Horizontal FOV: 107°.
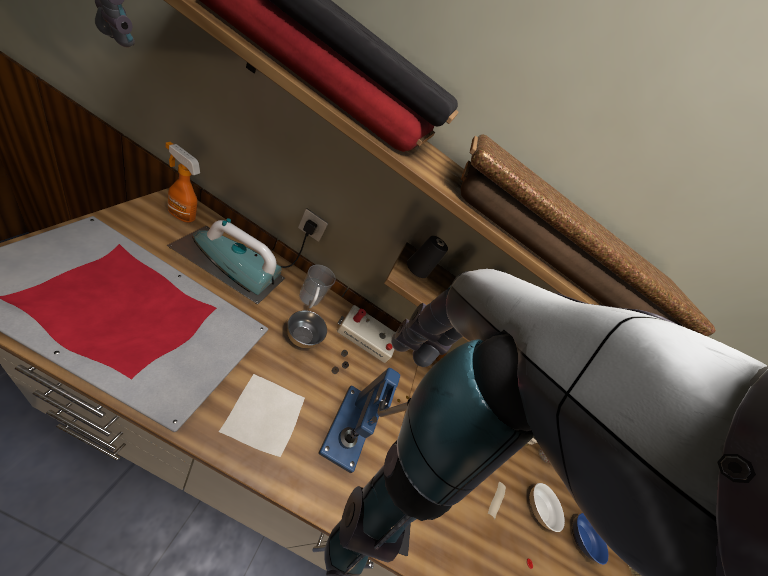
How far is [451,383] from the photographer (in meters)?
0.095

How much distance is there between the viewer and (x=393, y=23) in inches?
23.83

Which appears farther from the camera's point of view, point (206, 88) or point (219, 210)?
point (219, 210)

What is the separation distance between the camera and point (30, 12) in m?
0.826

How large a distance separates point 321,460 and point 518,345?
29.89 inches

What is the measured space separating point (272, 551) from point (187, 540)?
13.07 inches

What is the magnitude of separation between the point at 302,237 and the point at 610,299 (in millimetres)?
866

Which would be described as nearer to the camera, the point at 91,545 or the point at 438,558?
the point at 438,558

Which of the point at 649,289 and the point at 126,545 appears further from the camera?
the point at 126,545

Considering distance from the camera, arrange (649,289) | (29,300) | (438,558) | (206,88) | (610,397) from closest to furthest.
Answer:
1. (610,397)
2. (649,289)
3. (29,300)
4. (438,558)
5. (206,88)

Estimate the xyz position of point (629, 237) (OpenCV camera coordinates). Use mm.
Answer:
(598, -123, 699)

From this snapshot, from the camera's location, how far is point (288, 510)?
614 mm

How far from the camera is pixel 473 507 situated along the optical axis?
82.1cm

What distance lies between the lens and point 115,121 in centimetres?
95.1

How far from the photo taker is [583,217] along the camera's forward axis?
22.70 inches

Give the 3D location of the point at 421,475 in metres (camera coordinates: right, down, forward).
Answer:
(0.013, 0.066, 0.101)

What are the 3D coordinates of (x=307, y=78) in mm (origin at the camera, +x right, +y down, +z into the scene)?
(-134, -368, 505)

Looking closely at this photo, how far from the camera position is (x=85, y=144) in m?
1.030

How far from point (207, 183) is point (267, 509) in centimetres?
104.9

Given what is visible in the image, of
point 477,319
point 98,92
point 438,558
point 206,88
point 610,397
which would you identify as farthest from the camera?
point 98,92

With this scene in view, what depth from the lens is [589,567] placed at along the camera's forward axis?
88.9 centimetres

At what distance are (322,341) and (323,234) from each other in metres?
0.352

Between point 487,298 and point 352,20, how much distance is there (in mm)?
657
